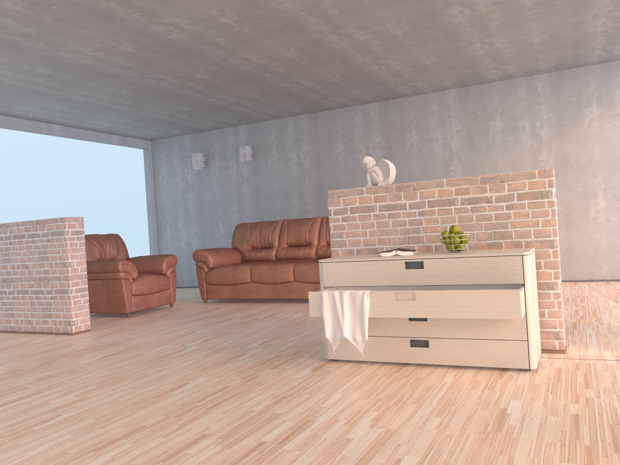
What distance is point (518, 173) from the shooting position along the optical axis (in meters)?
3.18

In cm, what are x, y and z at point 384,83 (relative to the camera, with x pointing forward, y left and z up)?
(641, -87, 175)

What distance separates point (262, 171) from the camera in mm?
8176

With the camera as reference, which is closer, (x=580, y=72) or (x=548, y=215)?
(x=548, y=215)

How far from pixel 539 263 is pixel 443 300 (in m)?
0.79

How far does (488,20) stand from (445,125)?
2401 mm

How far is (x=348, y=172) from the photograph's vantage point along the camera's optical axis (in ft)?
24.8

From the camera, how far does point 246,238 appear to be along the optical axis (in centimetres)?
710

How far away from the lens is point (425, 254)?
3114mm

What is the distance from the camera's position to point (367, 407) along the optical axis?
94.0 inches

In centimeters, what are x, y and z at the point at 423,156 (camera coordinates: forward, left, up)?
(711, -147, 99)

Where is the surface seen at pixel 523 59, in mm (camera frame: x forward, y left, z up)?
(5829, -2285, 1845)

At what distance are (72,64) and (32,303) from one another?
7.37 ft

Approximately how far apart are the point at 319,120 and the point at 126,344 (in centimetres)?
455

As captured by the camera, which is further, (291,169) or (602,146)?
(291,169)

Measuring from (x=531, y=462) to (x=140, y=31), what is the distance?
4.06m

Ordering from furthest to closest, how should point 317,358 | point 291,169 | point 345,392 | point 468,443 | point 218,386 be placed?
point 291,169 > point 317,358 > point 218,386 > point 345,392 > point 468,443

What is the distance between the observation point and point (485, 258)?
2840mm

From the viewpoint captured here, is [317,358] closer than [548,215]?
No

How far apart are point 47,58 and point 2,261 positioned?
198 centimetres

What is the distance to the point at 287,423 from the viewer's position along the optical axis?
7.39 feet

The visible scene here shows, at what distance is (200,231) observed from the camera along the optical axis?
871 centimetres

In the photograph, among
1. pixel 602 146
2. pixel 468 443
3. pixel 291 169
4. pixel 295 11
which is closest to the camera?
pixel 468 443
